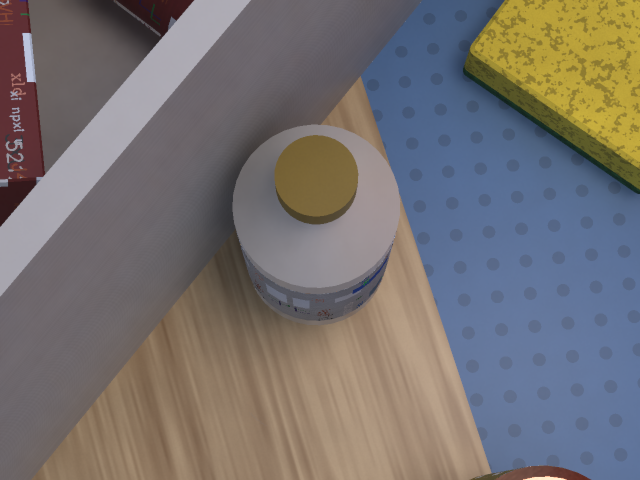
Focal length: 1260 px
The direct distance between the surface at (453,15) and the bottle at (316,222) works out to 205mm.
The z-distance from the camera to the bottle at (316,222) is 455mm.
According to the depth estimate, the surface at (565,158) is 604mm from the camera.
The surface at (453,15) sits 619mm from the camera.
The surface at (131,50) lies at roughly 612mm from the camera.
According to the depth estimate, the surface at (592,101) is 576mm from the camera.
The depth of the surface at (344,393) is 580mm.
